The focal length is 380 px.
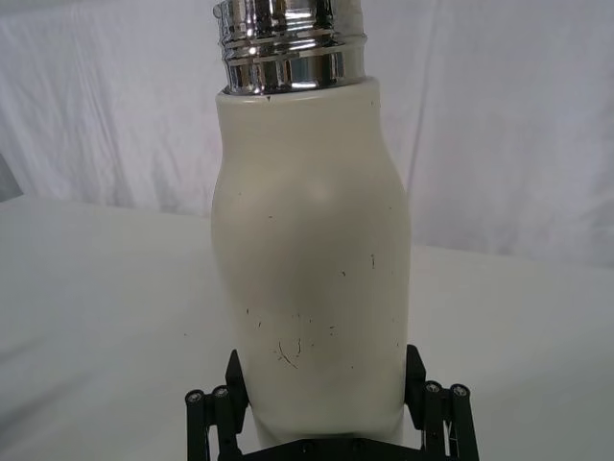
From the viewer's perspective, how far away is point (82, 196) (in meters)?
0.746

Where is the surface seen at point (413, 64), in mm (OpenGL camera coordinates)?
(113, 187, -408)

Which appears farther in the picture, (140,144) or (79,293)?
(140,144)

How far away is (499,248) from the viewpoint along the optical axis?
1.538 ft

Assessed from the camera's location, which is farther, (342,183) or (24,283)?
(24,283)

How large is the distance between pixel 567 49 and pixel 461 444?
0.390 meters

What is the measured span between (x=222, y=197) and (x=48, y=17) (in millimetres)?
701

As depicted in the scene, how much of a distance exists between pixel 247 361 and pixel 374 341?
0.047m

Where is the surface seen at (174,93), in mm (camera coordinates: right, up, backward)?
(-202, 212, -558)

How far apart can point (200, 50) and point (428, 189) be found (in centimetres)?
35.6

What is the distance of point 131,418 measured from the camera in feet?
0.847

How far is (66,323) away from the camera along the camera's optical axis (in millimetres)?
361

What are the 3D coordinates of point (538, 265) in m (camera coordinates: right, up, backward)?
(0.238, -0.030, -0.390)

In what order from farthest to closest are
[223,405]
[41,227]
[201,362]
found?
[41,227]
[201,362]
[223,405]

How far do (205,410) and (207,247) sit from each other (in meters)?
0.357

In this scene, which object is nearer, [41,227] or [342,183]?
[342,183]

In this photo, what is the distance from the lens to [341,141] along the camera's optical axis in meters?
0.100

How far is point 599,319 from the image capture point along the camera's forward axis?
312mm

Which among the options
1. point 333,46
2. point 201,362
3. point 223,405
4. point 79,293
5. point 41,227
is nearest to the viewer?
point 333,46

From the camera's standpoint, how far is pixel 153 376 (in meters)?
0.292

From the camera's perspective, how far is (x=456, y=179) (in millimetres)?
449

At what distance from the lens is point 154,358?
0.310m

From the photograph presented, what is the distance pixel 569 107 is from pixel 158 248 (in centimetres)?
49.6
